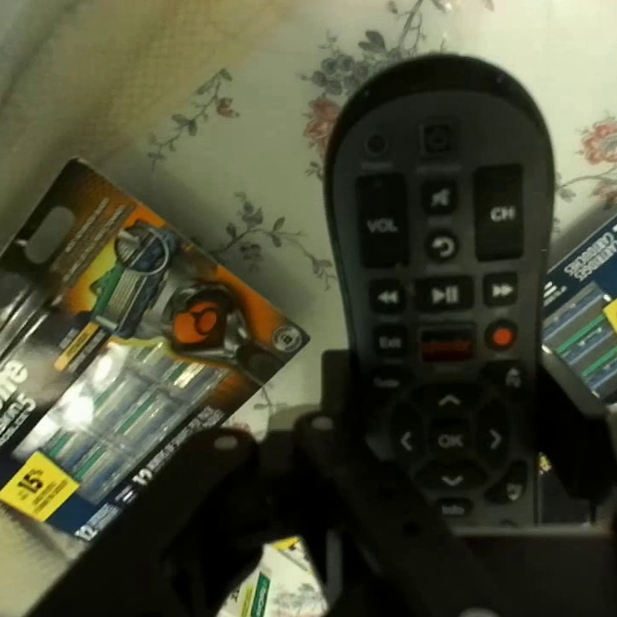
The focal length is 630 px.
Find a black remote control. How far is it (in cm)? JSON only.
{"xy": [440, 181], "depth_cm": 13.3}
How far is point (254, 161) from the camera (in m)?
0.283
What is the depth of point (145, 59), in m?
0.257
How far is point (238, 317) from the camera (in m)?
0.295
